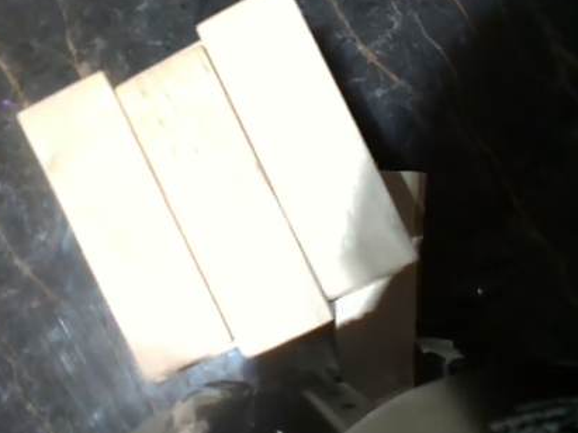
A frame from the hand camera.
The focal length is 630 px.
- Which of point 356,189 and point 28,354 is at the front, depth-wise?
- Point 356,189
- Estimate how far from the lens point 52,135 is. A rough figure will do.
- 0.16 m
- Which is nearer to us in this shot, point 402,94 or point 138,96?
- Point 138,96
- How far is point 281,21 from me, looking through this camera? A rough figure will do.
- 0.15 m
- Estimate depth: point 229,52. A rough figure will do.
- 0.15 m
